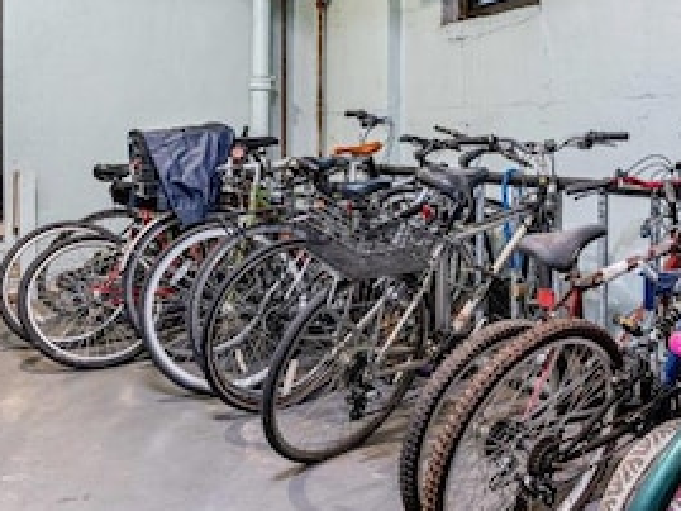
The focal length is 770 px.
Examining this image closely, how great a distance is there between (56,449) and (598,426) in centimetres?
168

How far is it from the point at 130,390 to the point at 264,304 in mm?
730

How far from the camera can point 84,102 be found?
15.5 ft

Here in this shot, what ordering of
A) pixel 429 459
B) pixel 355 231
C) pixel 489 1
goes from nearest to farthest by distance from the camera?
pixel 429 459, pixel 355 231, pixel 489 1

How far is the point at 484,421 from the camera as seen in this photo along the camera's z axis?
5.96ft

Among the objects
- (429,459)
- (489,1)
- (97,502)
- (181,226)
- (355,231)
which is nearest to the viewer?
(429,459)

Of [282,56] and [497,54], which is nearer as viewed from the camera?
[497,54]

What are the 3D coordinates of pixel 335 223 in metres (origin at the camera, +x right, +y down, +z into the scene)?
(-0.02, -0.12, 2.78)

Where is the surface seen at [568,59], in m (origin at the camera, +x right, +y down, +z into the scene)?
(1.08, -0.94, 3.57)

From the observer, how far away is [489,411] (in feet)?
5.95

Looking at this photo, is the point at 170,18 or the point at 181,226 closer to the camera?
the point at 181,226

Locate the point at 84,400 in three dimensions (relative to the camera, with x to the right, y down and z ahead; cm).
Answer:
(-97, 54, 302)

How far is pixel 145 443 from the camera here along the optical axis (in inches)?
103

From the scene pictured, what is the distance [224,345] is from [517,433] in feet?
4.21

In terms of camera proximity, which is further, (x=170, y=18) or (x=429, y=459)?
(x=170, y=18)

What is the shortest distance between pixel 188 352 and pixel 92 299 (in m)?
0.55

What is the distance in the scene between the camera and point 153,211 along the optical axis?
358 cm

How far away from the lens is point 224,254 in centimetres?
295

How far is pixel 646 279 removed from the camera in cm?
206

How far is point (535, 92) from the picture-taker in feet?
12.4

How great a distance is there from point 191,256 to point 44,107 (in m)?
1.99

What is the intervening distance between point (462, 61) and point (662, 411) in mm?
2671

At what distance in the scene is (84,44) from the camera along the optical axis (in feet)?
15.4
